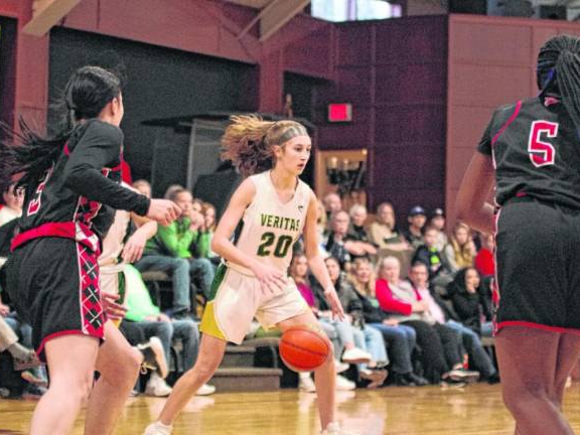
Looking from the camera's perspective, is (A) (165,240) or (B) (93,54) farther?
(B) (93,54)

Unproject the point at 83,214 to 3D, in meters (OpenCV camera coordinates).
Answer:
(-0.67, -0.01, 3.61)

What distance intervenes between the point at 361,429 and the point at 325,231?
5685 millimetres

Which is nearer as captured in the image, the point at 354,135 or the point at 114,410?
the point at 114,410

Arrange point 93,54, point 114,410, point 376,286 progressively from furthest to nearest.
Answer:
point 93,54 → point 376,286 → point 114,410

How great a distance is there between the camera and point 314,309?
401 inches

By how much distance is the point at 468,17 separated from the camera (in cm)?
1661

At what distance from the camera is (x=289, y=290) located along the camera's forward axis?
18.5 feet

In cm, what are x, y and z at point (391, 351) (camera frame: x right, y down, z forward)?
(99, 131, 1087)

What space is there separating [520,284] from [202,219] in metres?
7.18

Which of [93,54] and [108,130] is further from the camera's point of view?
[93,54]

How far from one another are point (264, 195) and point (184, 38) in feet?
29.6

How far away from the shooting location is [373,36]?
1684 centimetres

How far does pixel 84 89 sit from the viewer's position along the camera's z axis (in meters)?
3.75

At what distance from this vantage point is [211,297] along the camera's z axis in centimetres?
558

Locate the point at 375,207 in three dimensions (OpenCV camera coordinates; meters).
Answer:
(1.28, -0.14, 16.74)

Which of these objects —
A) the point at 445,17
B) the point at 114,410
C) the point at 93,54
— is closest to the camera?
the point at 114,410

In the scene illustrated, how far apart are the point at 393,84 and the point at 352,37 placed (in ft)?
3.04

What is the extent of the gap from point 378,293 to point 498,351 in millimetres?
7940

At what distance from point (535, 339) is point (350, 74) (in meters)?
14.0

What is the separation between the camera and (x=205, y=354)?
528 cm

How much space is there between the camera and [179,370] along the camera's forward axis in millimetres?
9276

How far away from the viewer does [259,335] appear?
33.3 feet
